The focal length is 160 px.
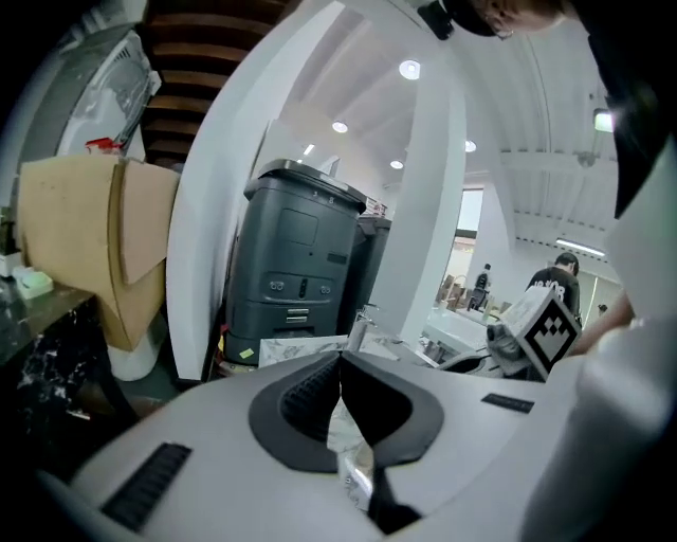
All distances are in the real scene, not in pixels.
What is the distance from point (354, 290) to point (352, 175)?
503.6 centimetres

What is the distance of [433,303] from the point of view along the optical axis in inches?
27.90

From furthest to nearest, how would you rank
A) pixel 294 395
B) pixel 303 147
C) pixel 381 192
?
pixel 381 192 > pixel 303 147 > pixel 294 395

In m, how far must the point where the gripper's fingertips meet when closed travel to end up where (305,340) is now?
0.32

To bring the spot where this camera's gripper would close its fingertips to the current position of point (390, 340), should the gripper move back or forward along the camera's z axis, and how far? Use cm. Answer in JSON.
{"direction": "forward", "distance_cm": 42.1}

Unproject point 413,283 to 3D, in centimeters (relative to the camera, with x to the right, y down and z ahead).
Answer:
(30.8, 4.1, 62.5)

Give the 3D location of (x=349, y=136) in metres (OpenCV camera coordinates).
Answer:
(0.372, -4.529, 4.331)

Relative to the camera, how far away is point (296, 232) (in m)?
0.62

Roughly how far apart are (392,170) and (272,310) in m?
6.17

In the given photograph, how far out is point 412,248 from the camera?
65.0 cm

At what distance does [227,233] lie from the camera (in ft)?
3.09

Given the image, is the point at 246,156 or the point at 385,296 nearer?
the point at 385,296

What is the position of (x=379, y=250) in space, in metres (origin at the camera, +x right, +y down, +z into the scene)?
(0.270, -0.151, 1.034)

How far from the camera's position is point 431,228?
581 millimetres

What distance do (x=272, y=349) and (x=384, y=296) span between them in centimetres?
56.5

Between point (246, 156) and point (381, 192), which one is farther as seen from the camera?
point (381, 192)

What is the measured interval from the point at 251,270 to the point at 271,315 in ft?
0.69

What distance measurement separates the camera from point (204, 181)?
1.177 feet

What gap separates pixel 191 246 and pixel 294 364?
0.54 meters

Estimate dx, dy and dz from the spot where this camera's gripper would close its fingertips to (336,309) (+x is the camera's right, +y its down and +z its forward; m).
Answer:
(-0.015, 0.141, 0.728)

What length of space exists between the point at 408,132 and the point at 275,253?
19.653ft

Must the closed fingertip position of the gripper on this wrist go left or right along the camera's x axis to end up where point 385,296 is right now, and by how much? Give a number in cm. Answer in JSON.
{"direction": "right", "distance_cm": 21.7}

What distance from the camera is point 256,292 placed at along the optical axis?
0.60 m

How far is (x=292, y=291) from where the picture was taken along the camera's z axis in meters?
0.67

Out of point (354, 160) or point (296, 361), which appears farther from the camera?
point (354, 160)

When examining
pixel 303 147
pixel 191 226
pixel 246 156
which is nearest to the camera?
pixel 191 226

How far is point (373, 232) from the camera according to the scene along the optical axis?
41.01 inches
